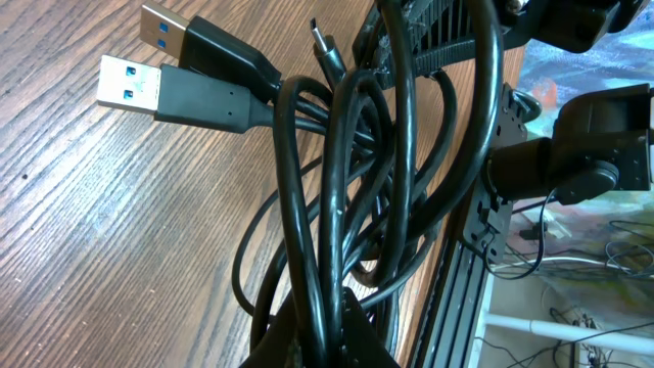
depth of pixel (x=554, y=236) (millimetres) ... 1442
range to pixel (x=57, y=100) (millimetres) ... 210
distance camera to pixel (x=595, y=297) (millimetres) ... 1806
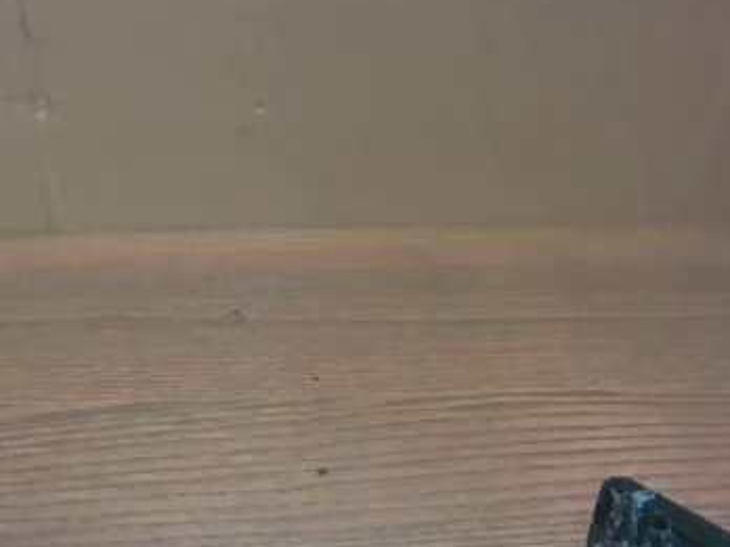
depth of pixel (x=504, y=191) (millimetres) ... 650
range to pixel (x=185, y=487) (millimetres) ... 334
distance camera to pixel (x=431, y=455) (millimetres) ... 369
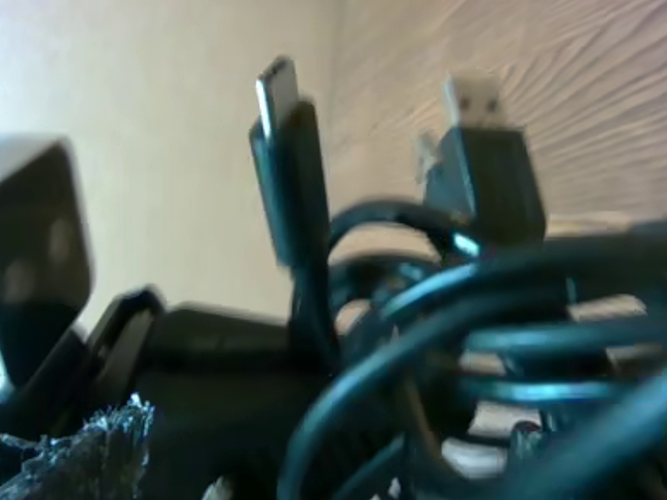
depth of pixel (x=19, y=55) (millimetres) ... 827
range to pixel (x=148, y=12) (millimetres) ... 867
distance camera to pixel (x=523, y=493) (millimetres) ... 77
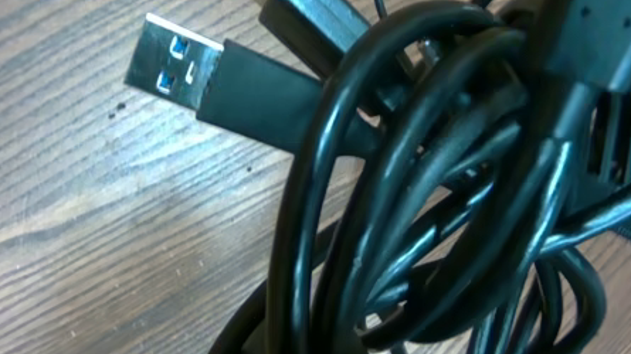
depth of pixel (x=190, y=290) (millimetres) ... 253
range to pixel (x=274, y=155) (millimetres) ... 276
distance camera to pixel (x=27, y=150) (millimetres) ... 237
